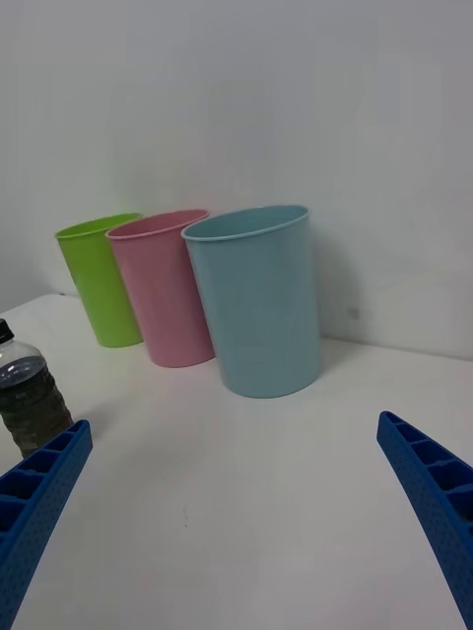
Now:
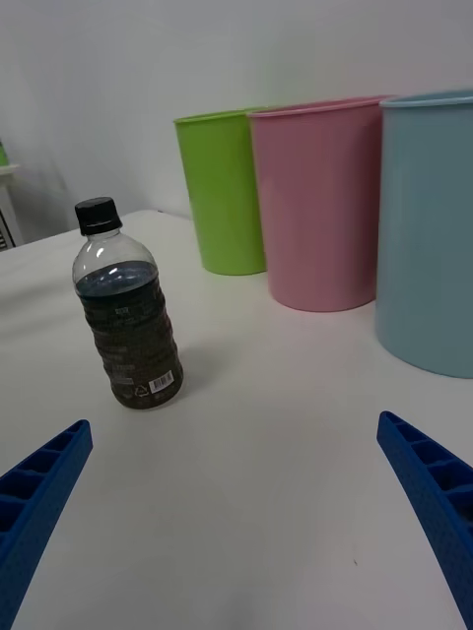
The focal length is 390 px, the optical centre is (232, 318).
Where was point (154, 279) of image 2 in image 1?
[43, 368]
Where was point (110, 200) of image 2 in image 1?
[3, 320]
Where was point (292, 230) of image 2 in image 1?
[152, 312]
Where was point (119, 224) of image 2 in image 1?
[12, 336]
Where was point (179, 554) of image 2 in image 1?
[75, 553]
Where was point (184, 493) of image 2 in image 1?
[79, 515]
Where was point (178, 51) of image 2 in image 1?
[58, 170]
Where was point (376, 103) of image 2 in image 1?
[188, 226]
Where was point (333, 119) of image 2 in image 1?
[161, 240]
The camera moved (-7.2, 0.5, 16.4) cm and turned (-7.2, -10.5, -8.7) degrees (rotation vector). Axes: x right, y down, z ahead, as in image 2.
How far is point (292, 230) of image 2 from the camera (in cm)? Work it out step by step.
Match in image 1: (152, 312)
Lens distortion: small
Without the rotation = (152, 312) rotated by (7.2, 10.5, 8.7) degrees = (229, 257)
Parallax in x = 229 - 292 = -63 px
Pixels from centre = 229 - 232 = -3 px
Depth = (focal length * move right - pixels from centre * move ahead) / parallax = (390 * (-7.2) - (-3) * 16.4) / (-63) = (-2808 - (-49.2)) / (-63) = -2758.8 / (-63) = 43.8 cm
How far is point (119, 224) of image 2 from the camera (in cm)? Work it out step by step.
Match in image 1: (12, 336)
Lens distortion: small
Without the rotation = (12, 336) rotated by (7.2, 10.5, 8.7) degrees = (100, 262)
Parallax in y = 262 - 224 = 38 px
Pixels from centre = 262 - 318 = -56 px
Depth = (focal length * move down - pixels from centre * move ahead) / parallax = (390 * 0.5 - (-56) * 16.4) / 38 = (195 - (-918.4)) / 38 = 1113.4 / 38 = 29.3 cm
